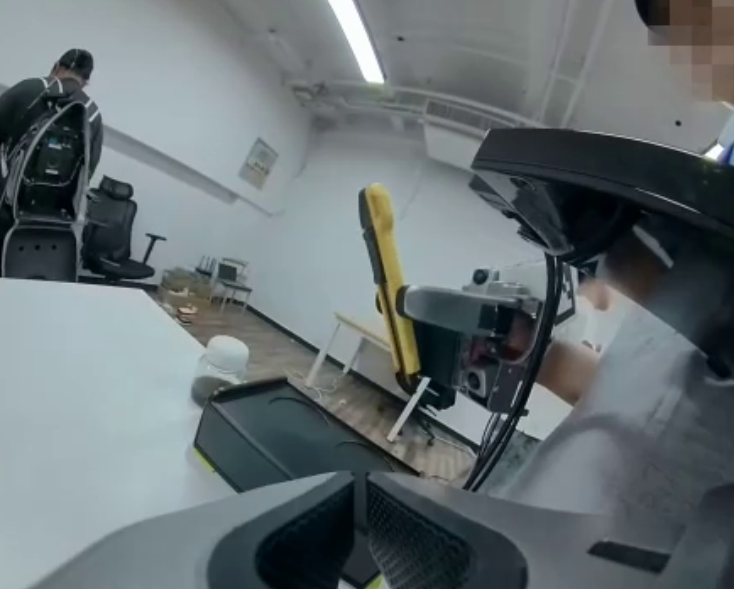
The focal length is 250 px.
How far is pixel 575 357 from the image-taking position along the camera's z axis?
8.53 inches

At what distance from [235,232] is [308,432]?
3276 mm

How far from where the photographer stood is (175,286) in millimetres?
2343

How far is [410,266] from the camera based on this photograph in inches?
108.48

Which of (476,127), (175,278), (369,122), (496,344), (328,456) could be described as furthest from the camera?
(369,122)

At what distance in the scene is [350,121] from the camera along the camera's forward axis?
3.231m

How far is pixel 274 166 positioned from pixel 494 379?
11.577ft

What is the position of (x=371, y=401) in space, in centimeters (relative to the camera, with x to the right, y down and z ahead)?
(4.5, 102.8, 230.1)

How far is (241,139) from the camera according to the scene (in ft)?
8.213

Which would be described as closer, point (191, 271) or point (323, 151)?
point (191, 271)

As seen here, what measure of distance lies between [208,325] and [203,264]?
94.6 cm

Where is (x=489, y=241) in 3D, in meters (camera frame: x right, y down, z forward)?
(1.252, -0.579, 2.544)

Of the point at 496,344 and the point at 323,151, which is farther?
the point at 323,151

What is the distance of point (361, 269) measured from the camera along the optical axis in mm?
2911

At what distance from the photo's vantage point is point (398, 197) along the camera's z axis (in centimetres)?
290.9

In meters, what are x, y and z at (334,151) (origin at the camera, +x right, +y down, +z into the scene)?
(-0.415, -1.891, 3.253)

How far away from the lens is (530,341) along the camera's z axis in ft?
0.601

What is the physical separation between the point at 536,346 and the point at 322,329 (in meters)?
2.865

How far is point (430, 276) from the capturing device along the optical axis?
8.774ft

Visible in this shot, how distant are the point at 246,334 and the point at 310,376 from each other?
3.053ft

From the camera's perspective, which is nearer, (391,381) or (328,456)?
(328,456)

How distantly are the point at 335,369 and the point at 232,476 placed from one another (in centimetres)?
259.5

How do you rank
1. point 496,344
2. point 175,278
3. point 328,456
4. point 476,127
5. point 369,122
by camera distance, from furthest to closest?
point 369,122
point 175,278
point 476,127
point 328,456
point 496,344
